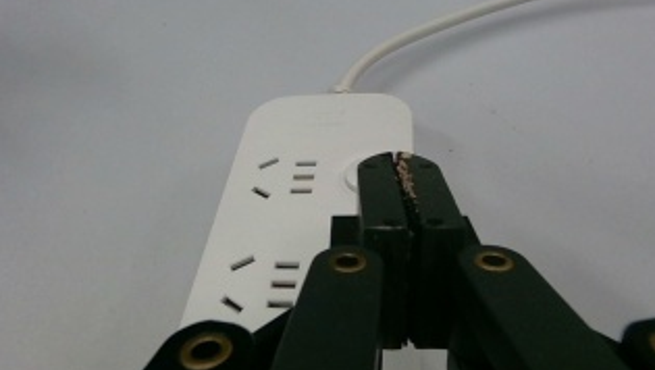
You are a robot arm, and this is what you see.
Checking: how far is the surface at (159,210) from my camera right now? Around 19.7 centimeters.
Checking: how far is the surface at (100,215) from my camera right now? Around 20.0 centimeters.
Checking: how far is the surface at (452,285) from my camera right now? Around 7.4 centimeters.
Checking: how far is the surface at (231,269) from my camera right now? Around 13.6 centimeters.
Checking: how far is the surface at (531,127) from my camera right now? Around 19.8 centimeters.
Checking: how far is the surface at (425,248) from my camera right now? Around 7.6 centimeters.
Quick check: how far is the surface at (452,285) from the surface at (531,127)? Around 14.9 centimeters.
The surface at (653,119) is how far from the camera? Around 19.1 centimeters.
